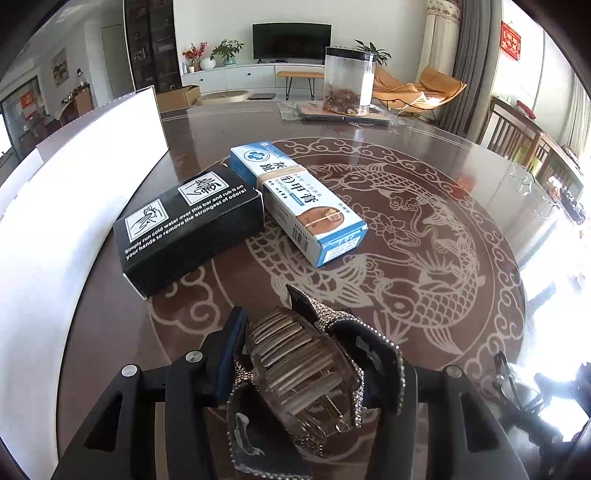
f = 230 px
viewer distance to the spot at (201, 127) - 31.8 cm
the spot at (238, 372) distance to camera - 8.3 cm
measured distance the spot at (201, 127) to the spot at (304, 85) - 230.4 cm
